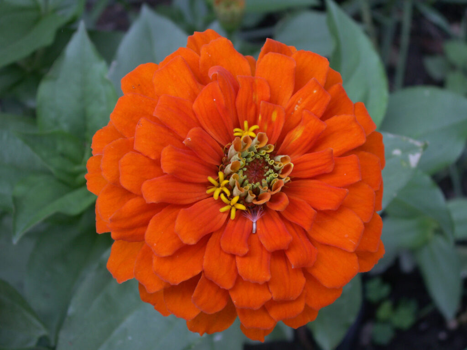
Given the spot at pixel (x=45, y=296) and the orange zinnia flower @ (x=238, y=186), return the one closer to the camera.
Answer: The orange zinnia flower @ (x=238, y=186)
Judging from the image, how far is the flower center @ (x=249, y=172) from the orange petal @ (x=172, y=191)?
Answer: ~0.033 meters
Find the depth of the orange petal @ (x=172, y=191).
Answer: ~0.169 meters
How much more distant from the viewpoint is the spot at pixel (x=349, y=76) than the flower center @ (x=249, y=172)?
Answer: ~0.071 meters
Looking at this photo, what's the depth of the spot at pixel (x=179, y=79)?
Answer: ~0.175 meters
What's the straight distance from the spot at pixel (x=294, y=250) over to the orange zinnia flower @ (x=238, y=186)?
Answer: ~0.027 meters
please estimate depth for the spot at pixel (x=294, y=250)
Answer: ~0.169 meters
